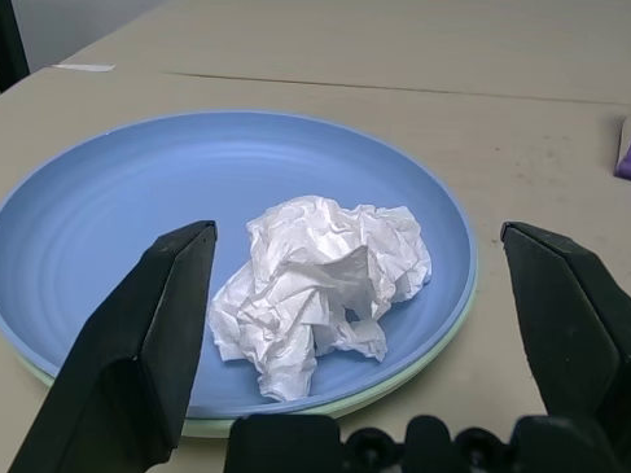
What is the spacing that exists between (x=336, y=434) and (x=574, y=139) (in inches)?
14.15

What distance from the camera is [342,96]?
1.351ft

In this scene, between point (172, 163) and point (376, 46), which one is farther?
point (376, 46)

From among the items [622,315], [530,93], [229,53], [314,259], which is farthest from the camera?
[229,53]

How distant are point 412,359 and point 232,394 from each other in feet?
0.193

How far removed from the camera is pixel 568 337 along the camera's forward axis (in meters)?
0.092

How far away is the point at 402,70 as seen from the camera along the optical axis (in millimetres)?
474

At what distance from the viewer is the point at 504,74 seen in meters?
0.472

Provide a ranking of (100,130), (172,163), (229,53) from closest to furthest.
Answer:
(172,163), (100,130), (229,53)

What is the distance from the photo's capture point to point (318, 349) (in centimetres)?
17.1

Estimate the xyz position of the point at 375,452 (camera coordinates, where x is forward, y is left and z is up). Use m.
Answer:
(0.064, -0.007, -0.027)

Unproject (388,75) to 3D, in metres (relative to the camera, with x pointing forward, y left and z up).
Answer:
(0.458, -0.066, 0.147)

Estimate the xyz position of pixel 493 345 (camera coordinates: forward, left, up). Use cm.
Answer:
(19.7, -6.8, -4.2)

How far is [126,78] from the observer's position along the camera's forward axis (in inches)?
16.95

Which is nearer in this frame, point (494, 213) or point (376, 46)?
point (494, 213)

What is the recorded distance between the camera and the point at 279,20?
0.626 metres

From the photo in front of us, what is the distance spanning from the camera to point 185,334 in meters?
0.101

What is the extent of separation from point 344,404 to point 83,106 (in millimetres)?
326

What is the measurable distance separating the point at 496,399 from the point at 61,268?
168 mm

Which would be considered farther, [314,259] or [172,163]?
[172,163]

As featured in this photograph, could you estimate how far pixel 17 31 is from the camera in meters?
0.994

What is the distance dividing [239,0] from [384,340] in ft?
2.199

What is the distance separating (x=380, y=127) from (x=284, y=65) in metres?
0.158
